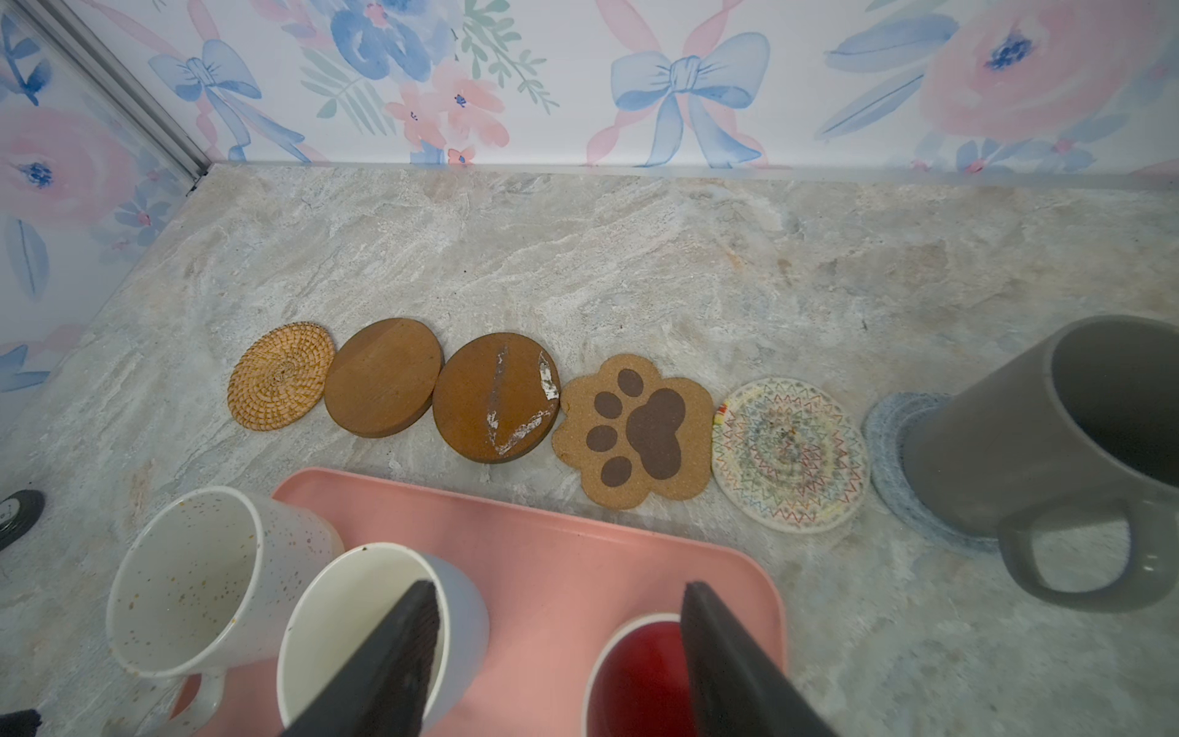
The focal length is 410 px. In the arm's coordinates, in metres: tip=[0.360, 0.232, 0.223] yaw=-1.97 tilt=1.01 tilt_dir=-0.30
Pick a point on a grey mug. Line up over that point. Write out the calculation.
Grey mug: pixel (1047, 433)
Spot straight below the gripper: (610, 624)
Offset right in the picture ≈ 0.208 m
Offset up in the picture ≈ 0.070 m
Picture right, in the arm's axes = (cos(yaw), sin(yaw)) = (cos(-1.97), sin(-1.97)) = (-0.389, -0.921)
Picture up, in the arm's axes = (-sin(yaw), cos(yaw)) = (0.921, -0.389)
Move = offset right · picture right + offset up · picture up = 0.208 · (-0.389, -0.921) + 0.070 · (0.921, -0.389) = (-0.016, -0.219) m
Target = tip + move = (0.360, 0.232) + (-0.016, -0.219) = (0.344, 0.013) m
Length of the move = √((-0.016)² + (-0.219)²) = 0.220 m
Lined up already (within 0.02 m)? 0.220 ≥ 0.02, so no
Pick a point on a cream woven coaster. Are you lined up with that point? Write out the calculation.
Cream woven coaster: pixel (789, 455)
Spot straight below the gripper: (610, 624)
Offset right in the picture ≈ 0.136 m
Offset up in the picture ≈ 0.101 m
Picture right, in the arm's axes = (cos(yaw), sin(yaw)) = (cos(-1.97), sin(-1.97)) = (-0.389, -0.921)
Picture up, in the arm's axes = (-sin(yaw), cos(yaw)) = (0.921, -0.389)
Move = offset right · picture right + offset up · picture up = 0.136 · (-0.389, -0.921) + 0.101 · (0.921, -0.389) = (0.040, -0.165) m
Target = tip + move = (0.360, 0.232) + (0.040, -0.165) = (0.400, 0.067) m
Length of the move = √(0.040² + (-0.165)²) = 0.170 m
Lined up (within 0.02 m)? 0.170 ≥ 0.02, so no
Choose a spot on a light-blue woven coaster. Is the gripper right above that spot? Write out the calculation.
Light-blue woven coaster: pixel (887, 458)
Spot straight below the gripper: (610, 624)
Offset right in the picture ≈ 0.200 m
Offset up in the picture ≈ 0.095 m
Picture right, in the arm's axes = (cos(yaw), sin(yaw)) = (cos(-1.97), sin(-1.97)) = (-0.389, -0.921)
Picture up, in the arm's axes = (-sin(yaw), cos(yaw)) = (0.921, -0.389)
Move = offset right · picture right + offset up · picture up = 0.200 · (-0.389, -0.921) + 0.095 · (0.921, -0.389) = (0.010, -0.221) m
Target = tip + move = (0.360, 0.232) + (0.010, -0.221) = (0.370, 0.011) m
Length of the move = √(0.010² + (-0.221)²) = 0.221 m
Lined up (within 0.02 m)? 0.221 ≥ 0.02, so no
